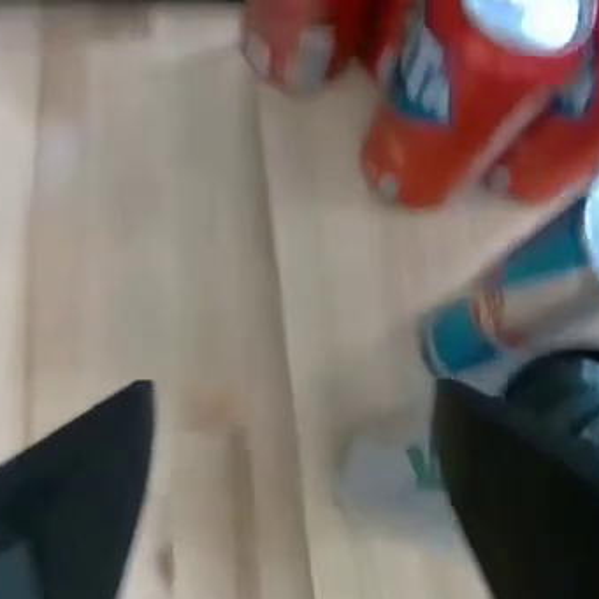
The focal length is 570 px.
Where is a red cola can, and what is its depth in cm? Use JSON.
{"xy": [494, 53], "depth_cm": 21.1}
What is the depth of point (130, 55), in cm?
38.8
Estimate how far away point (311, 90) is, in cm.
32.9
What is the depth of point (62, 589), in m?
0.066
